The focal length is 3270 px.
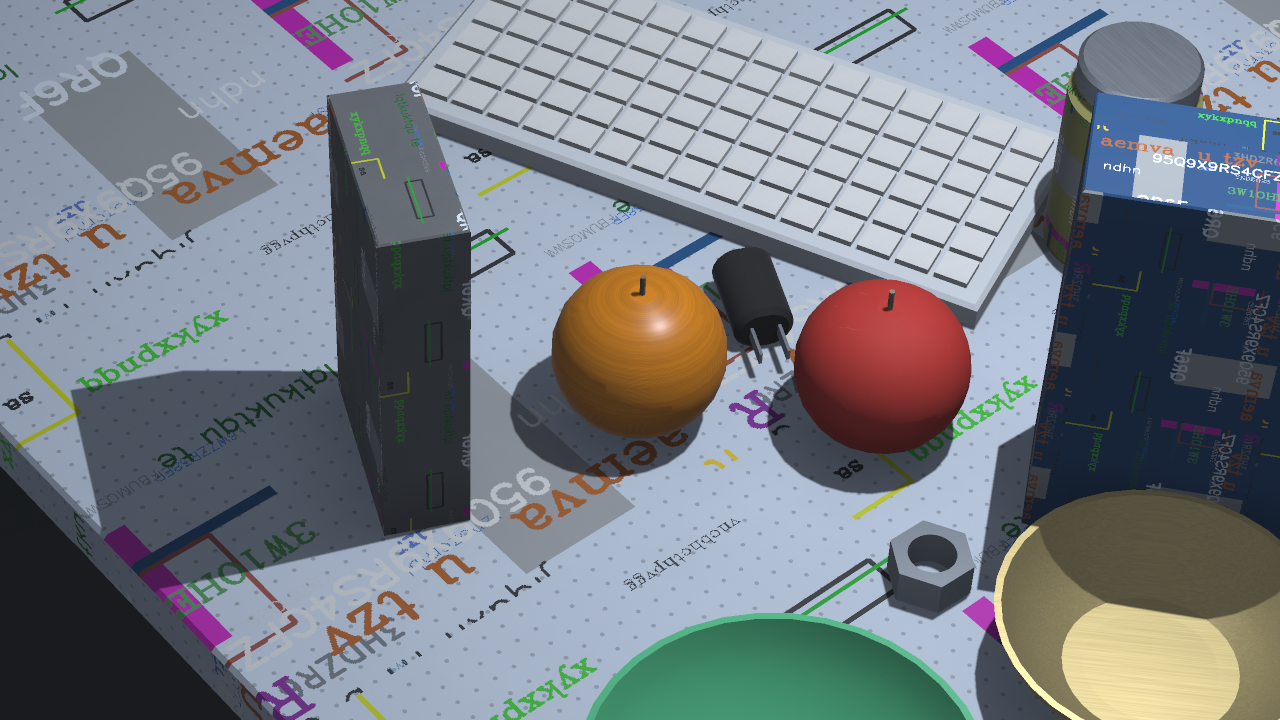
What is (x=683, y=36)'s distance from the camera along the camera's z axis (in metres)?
1.59

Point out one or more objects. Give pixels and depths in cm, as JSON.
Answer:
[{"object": "box", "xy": [401, 305], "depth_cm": 128.5}, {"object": "nut", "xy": [936, 550], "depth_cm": 137.8}]

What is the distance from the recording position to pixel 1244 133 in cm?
128.6

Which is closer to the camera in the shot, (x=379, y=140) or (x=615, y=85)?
(x=379, y=140)

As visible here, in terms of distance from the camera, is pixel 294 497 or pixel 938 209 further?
pixel 938 209

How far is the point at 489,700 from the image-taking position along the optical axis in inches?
52.07

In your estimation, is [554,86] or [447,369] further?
[554,86]

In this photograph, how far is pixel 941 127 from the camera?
61.14 inches

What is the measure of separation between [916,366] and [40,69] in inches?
18.71

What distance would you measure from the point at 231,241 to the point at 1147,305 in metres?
0.44

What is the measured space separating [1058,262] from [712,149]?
6.67 inches

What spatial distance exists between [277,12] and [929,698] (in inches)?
21.07

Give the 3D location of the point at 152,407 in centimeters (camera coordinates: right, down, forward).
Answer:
(-21.3, 2.1, 142.8)

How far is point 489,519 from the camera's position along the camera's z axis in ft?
4.56

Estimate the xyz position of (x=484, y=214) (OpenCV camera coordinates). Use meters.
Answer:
(-0.072, -0.068, 1.521)

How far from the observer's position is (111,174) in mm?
1530

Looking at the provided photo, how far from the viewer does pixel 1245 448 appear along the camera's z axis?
4.403 ft

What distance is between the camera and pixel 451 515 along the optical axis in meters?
1.38
